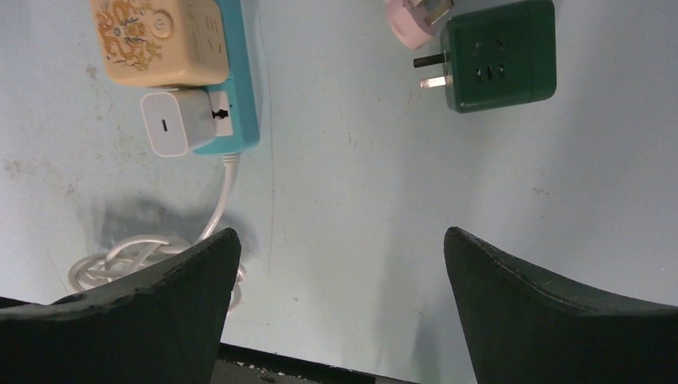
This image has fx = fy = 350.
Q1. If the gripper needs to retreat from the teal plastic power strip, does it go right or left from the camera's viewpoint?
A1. right

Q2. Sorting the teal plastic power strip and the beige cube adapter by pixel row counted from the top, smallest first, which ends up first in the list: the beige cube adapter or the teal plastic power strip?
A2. the beige cube adapter

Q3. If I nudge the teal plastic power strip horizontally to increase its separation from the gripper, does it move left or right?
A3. left

